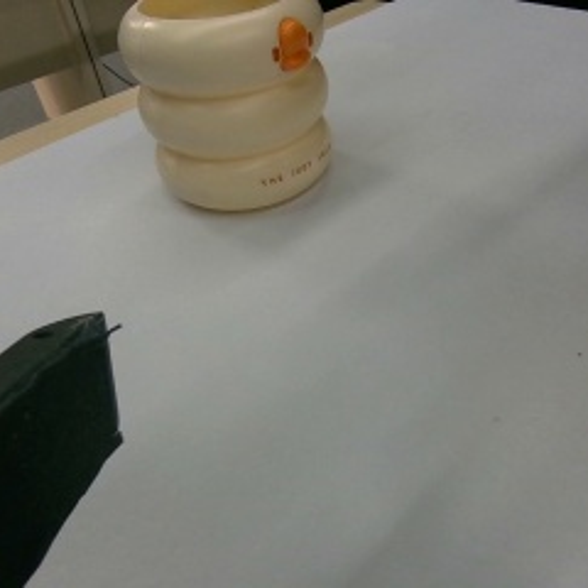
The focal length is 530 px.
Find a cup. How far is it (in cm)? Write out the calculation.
Position in the image: (231, 116)
Endpoints: (138, 105), (324, 105)
Size in pixels = 324 - 138 = 186 px
Physical size: about 9.5 cm
Distance = focal length * physical size / size in pixels = 530 * 9.5 / 186 = 27.1 cm
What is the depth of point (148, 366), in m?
0.23
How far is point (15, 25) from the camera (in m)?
1.36
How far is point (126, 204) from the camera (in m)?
0.32
